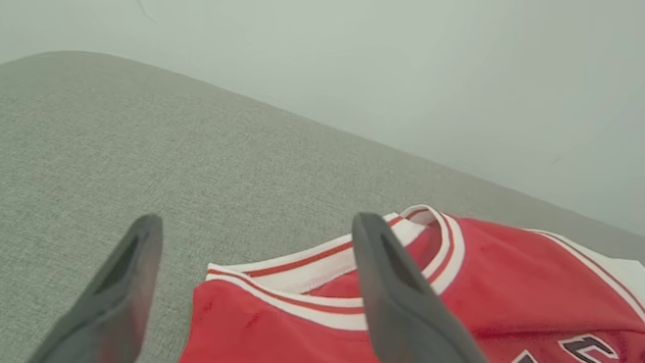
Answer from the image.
<question>camera to pixel column 155, row 145 distance pls
(in cm)</question>
<answer>About 34.4 centimetres</answer>
<question>camera to pixel column 488, row 109 distance pls
(in cm)</question>
<answer>About 64.5 centimetres</answer>
<question>camera to pixel column 559, row 228 distance pls
(in cm)</question>
<answer>About 44.0 centimetres</answer>
<question>camera to pixel column 414, row 160 distance pls
(in cm)</question>
<answer>About 48.1 centimetres</answer>
<question>camera to pixel column 67, row 181 distance pls
(in cm)</question>
<answer>About 28.1 centimetres</answer>
<question>camera to pixel column 517, row 184 distance pls
(in cm)</question>
<answer>About 68.3 centimetres</answer>
<question>Quick sanity check: pixel column 523, row 203 more than 19 centimetres out from the camera?</question>
<answer>Yes</answer>
